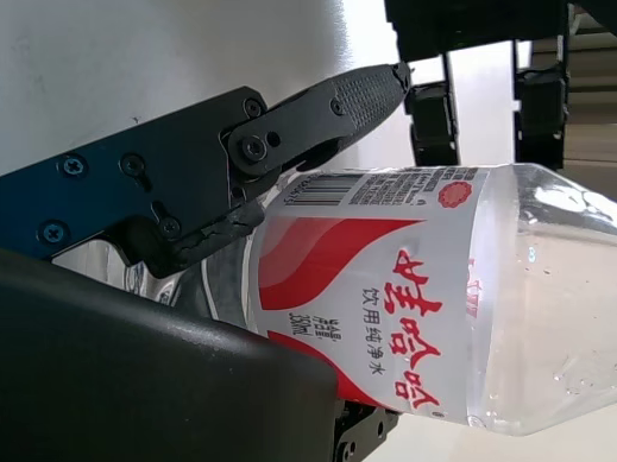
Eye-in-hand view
the point at <13, 210> range from camera - 6.7 centimeters
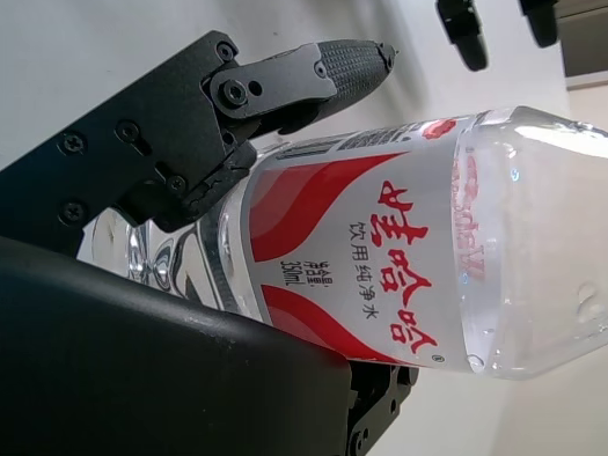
the point at <27, 174> range from camera - 6.8 centimeters
